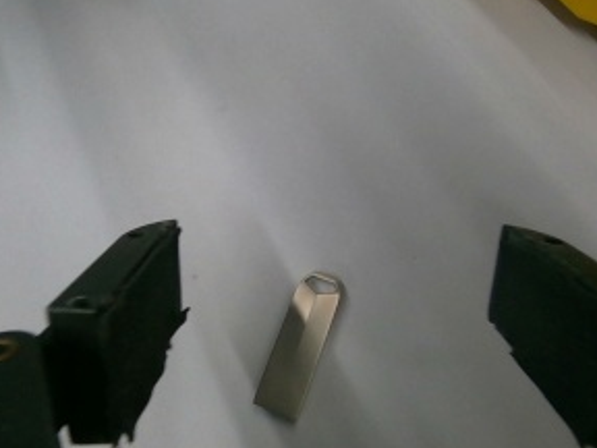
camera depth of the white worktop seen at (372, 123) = 14.8 cm
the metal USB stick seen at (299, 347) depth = 11.9 cm
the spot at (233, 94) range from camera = 15.6 cm
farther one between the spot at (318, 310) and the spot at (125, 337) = the spot at (318, 310)
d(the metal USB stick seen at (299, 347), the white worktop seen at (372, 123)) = 7.5 cm
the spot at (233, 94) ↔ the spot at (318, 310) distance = 8.1 cm
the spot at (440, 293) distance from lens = 12.6 cm
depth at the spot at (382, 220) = 13.5 cm
